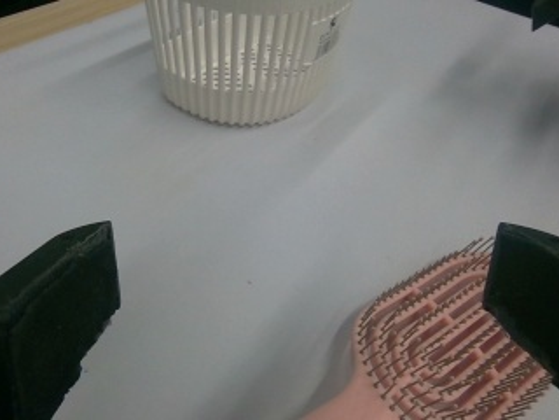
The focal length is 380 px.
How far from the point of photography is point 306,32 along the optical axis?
23.2cm

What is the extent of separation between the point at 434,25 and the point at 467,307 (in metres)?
0.372

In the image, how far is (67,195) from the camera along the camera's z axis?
8.63 inches

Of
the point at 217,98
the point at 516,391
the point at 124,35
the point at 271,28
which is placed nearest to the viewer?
the point at 516,391

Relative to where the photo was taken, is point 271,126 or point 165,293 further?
point 271,126

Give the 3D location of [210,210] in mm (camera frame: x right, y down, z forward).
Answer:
(-42, 1, 227)

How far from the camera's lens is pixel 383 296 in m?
0.202

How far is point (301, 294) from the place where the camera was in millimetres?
201

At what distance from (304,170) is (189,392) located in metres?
0.154

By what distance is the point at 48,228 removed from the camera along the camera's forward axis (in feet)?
0.667

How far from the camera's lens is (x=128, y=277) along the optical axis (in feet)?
0.631

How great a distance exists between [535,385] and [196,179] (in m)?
0.210

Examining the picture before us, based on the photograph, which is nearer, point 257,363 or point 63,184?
point 257,363

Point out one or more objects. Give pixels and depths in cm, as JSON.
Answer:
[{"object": "basket", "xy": [247, 53], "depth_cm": 22.7}]

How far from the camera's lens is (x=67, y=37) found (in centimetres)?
32.5

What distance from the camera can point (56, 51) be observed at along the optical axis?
31.0cm

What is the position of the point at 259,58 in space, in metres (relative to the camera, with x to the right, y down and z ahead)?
(-0.012, -0.092, 0.231)

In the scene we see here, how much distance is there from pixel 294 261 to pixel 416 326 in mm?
70
